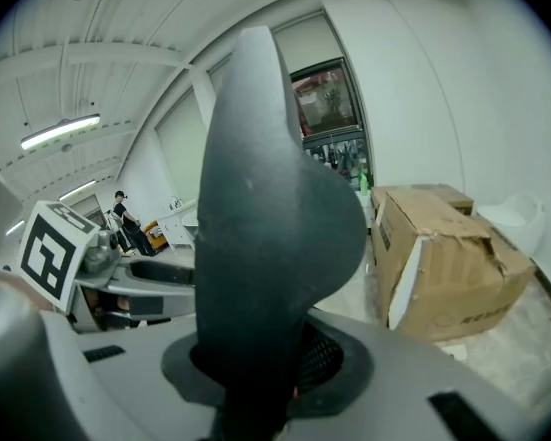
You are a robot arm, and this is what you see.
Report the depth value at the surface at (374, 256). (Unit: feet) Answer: About 4.0 ft.
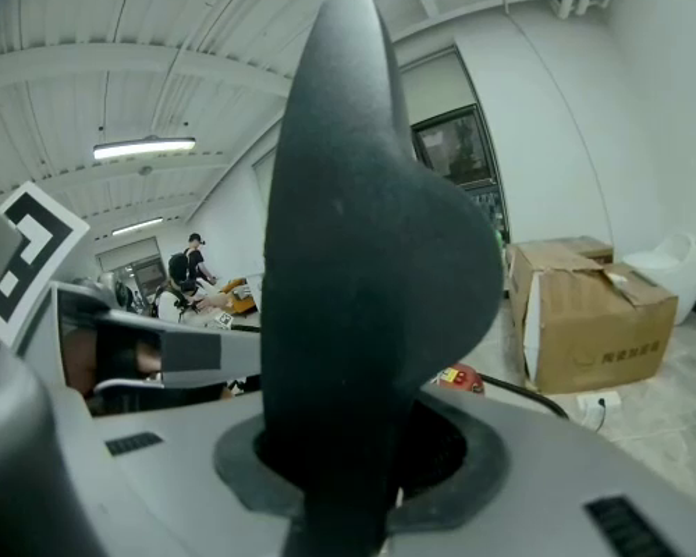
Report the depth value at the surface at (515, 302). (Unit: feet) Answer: About 3.0 ft.
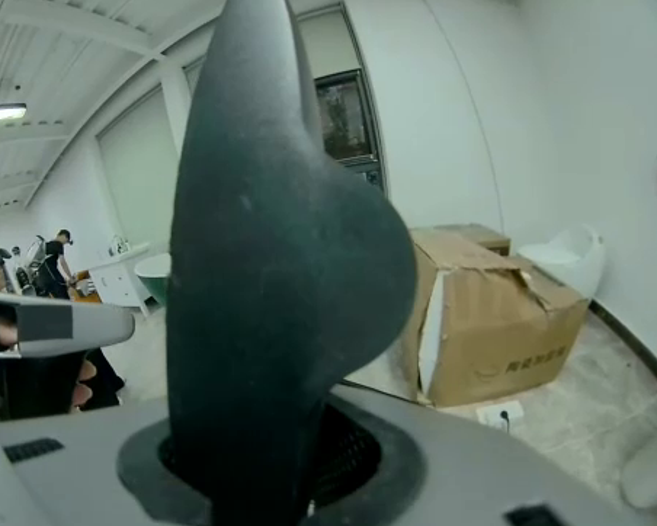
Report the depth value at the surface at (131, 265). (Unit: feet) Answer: About 5.9 ft.
